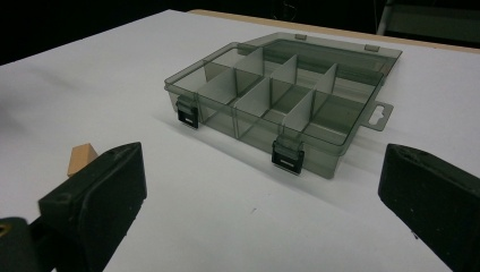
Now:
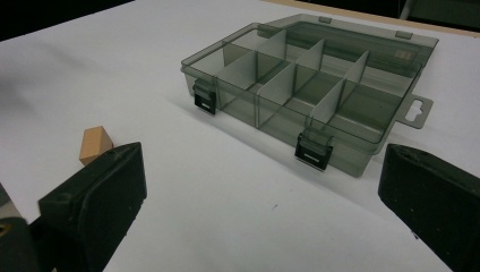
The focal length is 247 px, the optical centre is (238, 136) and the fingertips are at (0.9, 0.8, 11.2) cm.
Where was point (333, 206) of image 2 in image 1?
[307, 207]
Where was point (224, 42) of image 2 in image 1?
[205, 61]
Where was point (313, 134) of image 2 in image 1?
[286, 141]
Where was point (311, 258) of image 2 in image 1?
[287, 255]
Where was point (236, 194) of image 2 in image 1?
[217, 200]
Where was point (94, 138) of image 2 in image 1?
[82, 155]
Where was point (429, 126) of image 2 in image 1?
[392, 128]
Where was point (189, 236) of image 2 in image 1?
[176, 240]
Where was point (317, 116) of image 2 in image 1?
[289, 124]
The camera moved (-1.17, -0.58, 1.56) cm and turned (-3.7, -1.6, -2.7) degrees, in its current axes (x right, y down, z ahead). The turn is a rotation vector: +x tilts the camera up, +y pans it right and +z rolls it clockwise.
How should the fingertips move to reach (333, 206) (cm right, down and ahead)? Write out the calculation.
Same point in image 1: (307, 207)
Lens distortion: small
Without the rotation = (307, 207) rotated by (3.7, 1.6, 2.7) degrees = (310, 194)
Shift in x = 310 - 333 = -23 px
Pixels from centre = 310 - 238 = 72 px
Depth = (focal length * move right - pixels from centre * move ahead) / shift = (247 * (-1.17) - 72 * 1.56) / (-23) = (-288.99 - 112.32) / (-23) = -401.31 / (-23) = 17.4 cm
Right of the camera = (x - centre x) * depth / focal length = (333 - 238) * 17.4 / 247 = 6.7 cm
Down from the camera = (y - centre y) * depth / focal length = (206 - 136) * 17.4 / 247 = 4.9 cm
From the fingertips = (right, down, depth) - fingertips = (6.7, 4.9, 17.4) - (0.9, 0.8, 11.2) = (5.8, 4.1, 6.2) cm
Would the fingertips close on that exact spot? no
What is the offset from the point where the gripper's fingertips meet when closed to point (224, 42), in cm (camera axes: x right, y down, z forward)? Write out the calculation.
Same point in image 1: (205, 61)
Lens distortion: small
Without the rotation = (205, 61) rotated by (3.7, 1.6, 2.7) degrees = (215, 42)
Shift in x = 215 - 224 = -9 px, too small to triangulate
Estimated depth ~ 28.1 cm
Right of the camera = (x - centre x) * depth / focal length = (224 - 238) * 28.1 / 247 = -1.6 cm
Down from the camera = (y - centre y) * depth / focal length = (42 - 136) * 28.1 / 247 = -10.7 cm
From the fingertips = (right, down, depth) - fingertips = (-1.6, -10.7, 28.1) - (0.9, 0.8, 11.2) = (-2.5, -11.5, 16.9) cm
Would the fingertips close on that exact spot? no
